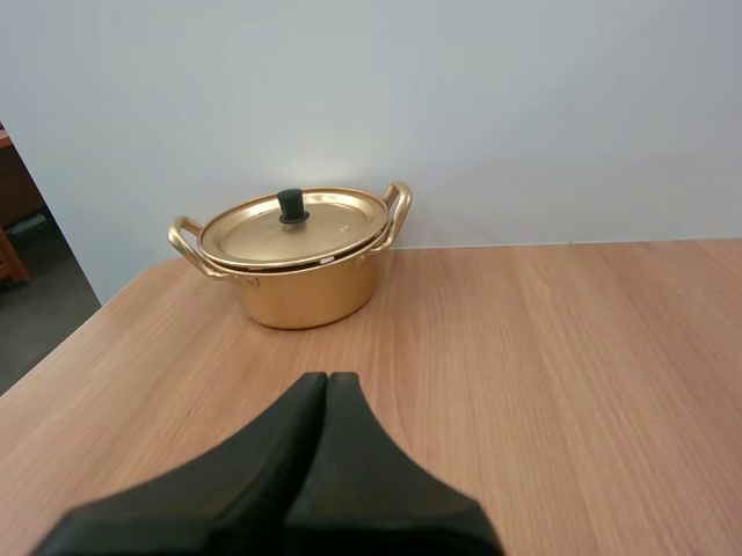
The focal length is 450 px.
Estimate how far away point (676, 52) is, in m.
0.38
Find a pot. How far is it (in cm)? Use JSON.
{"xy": [297, 251], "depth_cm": 34.8}
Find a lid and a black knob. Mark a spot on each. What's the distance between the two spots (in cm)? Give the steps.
Lid: at (295, 226), depth ≈ 39.5 cm
Black knob: at (290, 197), depth ≈ 38.5 cm
Gap in the image plane ≈ 2.4 cm
Depth gap = 39.5 - 38.5 = 1.0 cm
Total distance = √(gap in the image plane² + depth gap²) = √(2.4² + 1.0²) = 2.6 cm
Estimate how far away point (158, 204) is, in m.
0.51
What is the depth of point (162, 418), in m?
0.31
